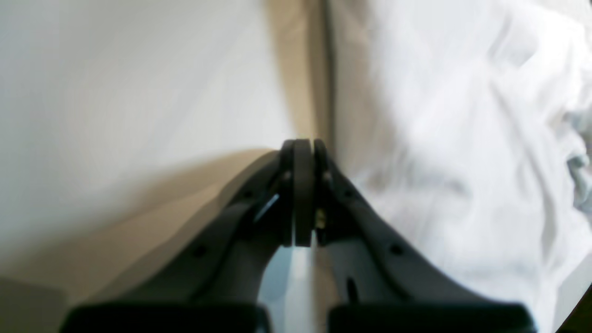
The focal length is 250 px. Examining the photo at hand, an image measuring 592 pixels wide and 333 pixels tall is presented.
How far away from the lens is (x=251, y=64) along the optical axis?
0.12m

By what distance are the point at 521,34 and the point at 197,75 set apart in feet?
0.89

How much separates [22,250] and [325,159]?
0.11 m

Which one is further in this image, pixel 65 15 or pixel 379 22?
pixel 379 22

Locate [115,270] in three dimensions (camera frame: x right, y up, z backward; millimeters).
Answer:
(-69, -38, -93)

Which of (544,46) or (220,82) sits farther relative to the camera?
(544,46)

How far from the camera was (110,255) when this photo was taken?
0.305 ft

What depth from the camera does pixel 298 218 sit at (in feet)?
0.33

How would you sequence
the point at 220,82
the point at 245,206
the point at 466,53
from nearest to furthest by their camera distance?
the point at 245,206
the point at 220,82
the point at 466,53

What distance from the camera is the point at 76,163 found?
0.298 ft

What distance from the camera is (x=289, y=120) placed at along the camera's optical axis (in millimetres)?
127

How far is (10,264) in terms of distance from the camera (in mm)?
82

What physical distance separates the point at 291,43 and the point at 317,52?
15mm

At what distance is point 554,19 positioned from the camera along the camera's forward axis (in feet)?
0.78

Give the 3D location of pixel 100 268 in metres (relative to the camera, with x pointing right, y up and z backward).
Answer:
(-0.074, -0.037, -0.092)

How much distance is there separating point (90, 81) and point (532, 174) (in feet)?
0.95

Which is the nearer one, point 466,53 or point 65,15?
point 65,15

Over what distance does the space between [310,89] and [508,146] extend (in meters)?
0.17

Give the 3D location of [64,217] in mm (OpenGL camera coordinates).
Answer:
(-85, -17, -89)

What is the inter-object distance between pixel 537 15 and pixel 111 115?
340 mm

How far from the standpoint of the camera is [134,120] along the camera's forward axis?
0.10 m

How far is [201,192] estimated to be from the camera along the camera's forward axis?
0.11 meters

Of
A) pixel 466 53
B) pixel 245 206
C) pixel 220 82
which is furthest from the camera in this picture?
pixel 466 53
